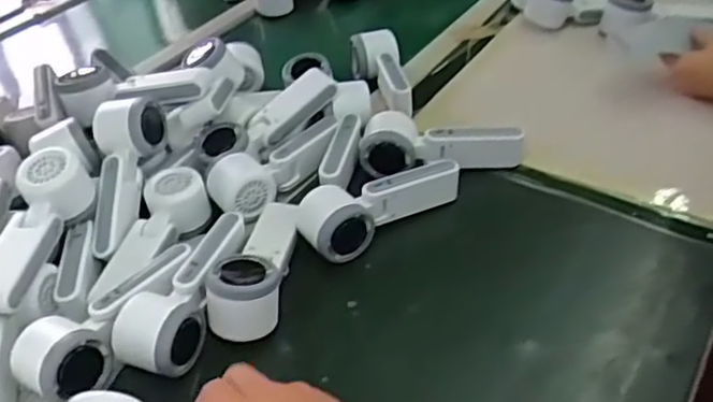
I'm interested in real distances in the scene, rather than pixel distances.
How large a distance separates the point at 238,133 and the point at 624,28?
1.584 feet

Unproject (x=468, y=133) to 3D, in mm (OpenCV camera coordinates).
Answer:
(115, -68, 714)

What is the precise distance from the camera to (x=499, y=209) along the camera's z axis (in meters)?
0.685

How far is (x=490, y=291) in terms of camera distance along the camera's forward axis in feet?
1.980

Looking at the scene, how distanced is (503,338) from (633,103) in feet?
1.206

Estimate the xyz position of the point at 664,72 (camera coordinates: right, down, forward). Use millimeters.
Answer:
(341, -142, 776)

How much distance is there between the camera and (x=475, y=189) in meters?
0.712

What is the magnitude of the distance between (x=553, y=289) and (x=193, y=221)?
34.5cm

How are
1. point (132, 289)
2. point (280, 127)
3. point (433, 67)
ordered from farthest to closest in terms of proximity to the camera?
point (433, 67) > point (280, 127) > point (132, 289)

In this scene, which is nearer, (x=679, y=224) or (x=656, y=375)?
(x=656, y=375)

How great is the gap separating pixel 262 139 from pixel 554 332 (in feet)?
1.176

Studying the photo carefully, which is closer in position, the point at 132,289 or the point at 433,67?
the point at 132,289

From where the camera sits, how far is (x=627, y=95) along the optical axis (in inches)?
31.41

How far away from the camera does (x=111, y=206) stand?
0.657 meters

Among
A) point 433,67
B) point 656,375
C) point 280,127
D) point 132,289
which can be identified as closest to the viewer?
point 656,375

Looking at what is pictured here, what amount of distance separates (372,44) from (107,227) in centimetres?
39.6

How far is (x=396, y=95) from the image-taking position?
2.587 feet

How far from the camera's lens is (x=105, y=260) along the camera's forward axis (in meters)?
0.645

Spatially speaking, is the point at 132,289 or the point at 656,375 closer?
the point at 656,375

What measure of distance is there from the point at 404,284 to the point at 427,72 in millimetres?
366

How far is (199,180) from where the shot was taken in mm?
686

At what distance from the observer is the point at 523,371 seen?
551 mm

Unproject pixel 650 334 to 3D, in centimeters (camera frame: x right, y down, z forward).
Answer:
(22.5, 10.2, 53.6)
